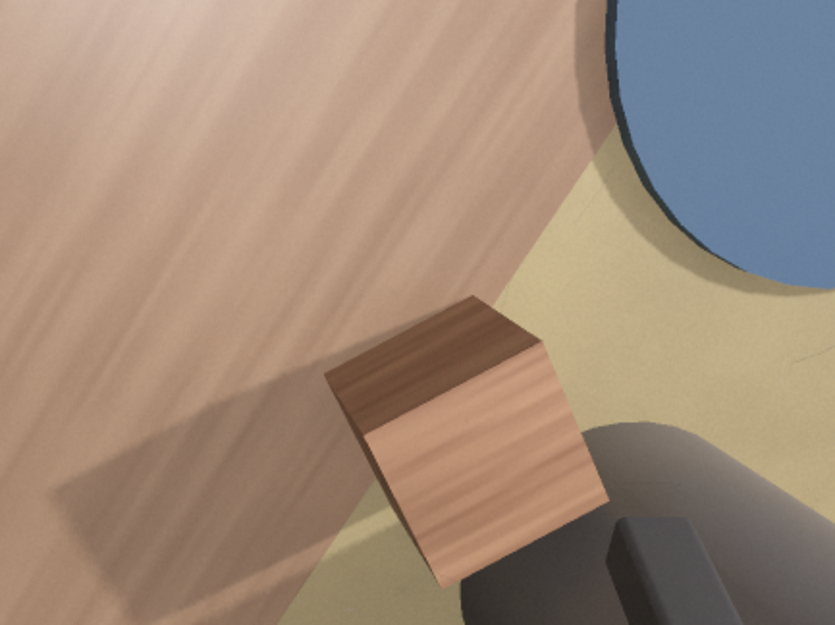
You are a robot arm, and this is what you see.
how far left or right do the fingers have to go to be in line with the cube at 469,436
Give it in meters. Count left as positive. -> -0.033
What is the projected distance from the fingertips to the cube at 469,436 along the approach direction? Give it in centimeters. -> 3.2
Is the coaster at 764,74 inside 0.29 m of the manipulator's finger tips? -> yes
